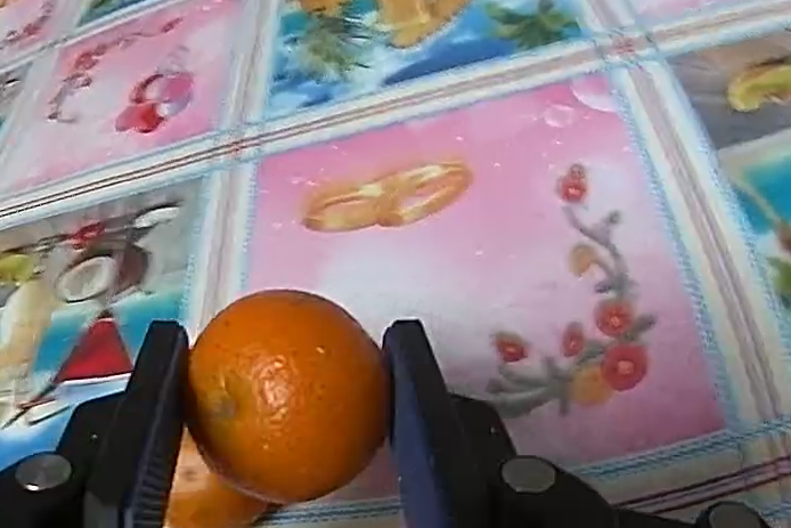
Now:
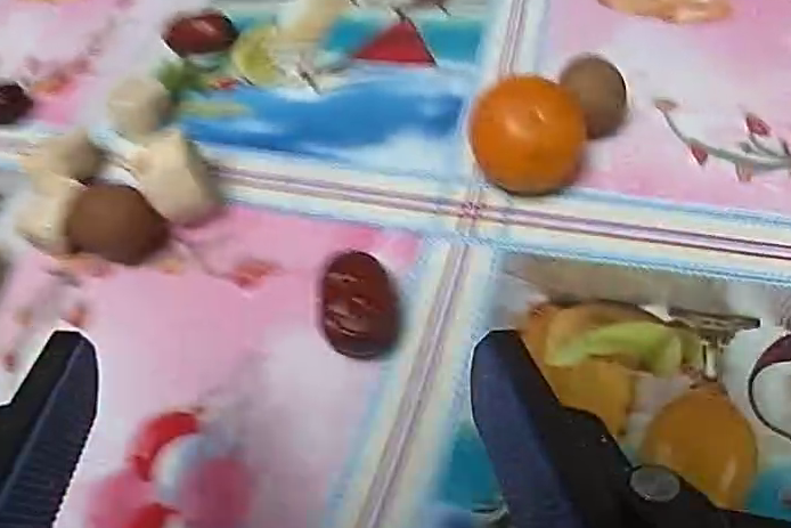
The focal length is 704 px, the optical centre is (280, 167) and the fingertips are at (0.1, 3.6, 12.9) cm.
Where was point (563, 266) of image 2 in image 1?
out of view
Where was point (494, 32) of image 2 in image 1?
[191, 307]
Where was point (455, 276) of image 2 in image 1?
out of view
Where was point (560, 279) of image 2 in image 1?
out of view
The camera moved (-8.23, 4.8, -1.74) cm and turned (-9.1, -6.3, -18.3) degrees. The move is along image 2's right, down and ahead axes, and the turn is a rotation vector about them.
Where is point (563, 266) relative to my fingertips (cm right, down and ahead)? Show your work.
Match in image 1: out of view, so can't triangulate
Estimated depth ≈ 16.2 cm
Right of the camera ≈ 7.0 cm
Down from the camera ≈ 2.4 cm
Offset = (right, down, depth) − fingertips = (7.0, 2.4, 16.2) − (0.1, 3.6, 12.9) = (6.9, -1.2, 3.3) cm
Is that point where the fingertips would close? no
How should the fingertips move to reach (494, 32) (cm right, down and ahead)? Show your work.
Match in image 1: (191, 307)
Lens distortion: small
Corrected for the turn = (191, 307) rotated by (9.1, 6.3, 18.3) degrees = (248, 172)
Parallax in x = 248 − 494 = -246 px
Pixels from centre = 248 − 280 = -32 px
Depth = (focal length × move right − pixels from centre × move ahead) / parallax = (704 × (-8.23) − (-32) × (-1.74)) / (-246) = (-5793.92 − 55.68) / (-246) = -5849.6 / (-246) = 23.8 cm
Right of the camera ≈ 7.6 cm
Down from the camera ≈ -4.8 cm
Offset = (right, down, depth) − fingertips = (7.6, -4.8, 23.8) − (0.1, 3.6, 12.9) = (7.5, -8.4, 10.9) cm
Is that point where the fingertips would close? no
